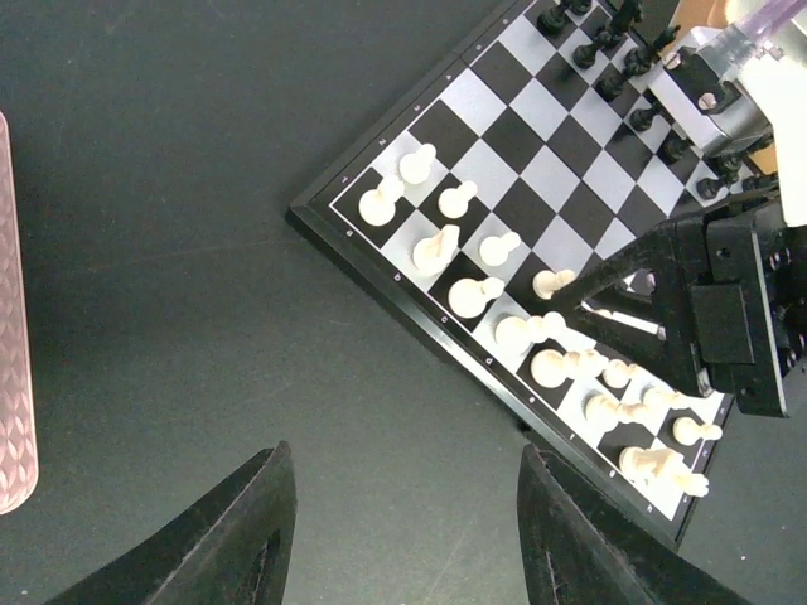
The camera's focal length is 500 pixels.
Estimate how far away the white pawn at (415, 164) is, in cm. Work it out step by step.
Physical size ≈ 2.1 cm
Endpoints: (409, 183), (422, 145)
Size in pixels = sqrt((422 - 409)^2 + (183 - 145)^2) = 40 px
Distance = focal length * physical size / size in pixels = 500 * 2.1 / 40 = 26.2 cm
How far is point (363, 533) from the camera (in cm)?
23.0
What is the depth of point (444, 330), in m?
0.248
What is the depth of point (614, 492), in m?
0.267
